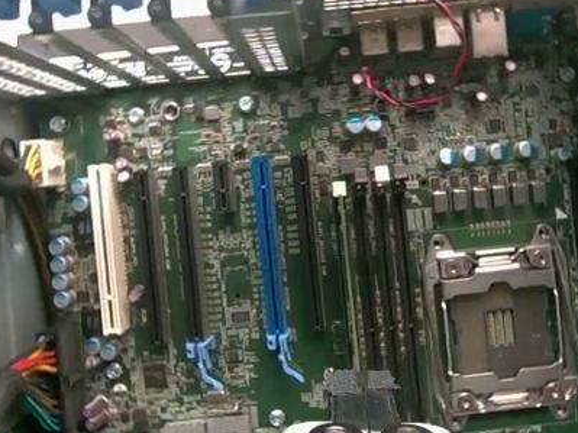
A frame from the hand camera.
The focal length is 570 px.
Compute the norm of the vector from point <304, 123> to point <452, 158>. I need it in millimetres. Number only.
80

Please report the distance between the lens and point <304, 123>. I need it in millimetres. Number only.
302

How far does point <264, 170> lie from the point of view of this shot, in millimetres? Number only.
294

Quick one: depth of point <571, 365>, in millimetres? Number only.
296

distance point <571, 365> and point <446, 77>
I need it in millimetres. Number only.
167

